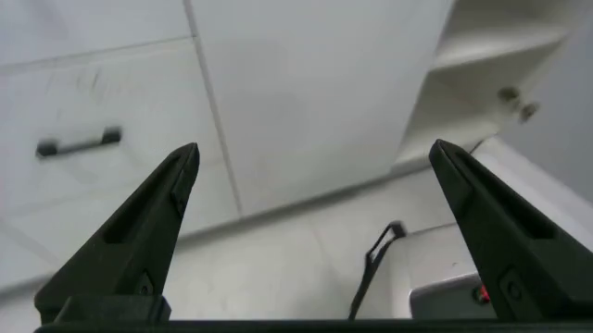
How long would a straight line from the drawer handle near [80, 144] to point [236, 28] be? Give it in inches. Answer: about 11 in
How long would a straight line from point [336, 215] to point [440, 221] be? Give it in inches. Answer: about 11 in
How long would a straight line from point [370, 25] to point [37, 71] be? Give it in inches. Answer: about 17 in
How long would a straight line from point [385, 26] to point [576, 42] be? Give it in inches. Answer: about 20 in
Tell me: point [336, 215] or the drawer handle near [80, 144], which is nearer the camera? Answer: the drawer handle near [80, 144]
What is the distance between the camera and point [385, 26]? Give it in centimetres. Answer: about 46 cm
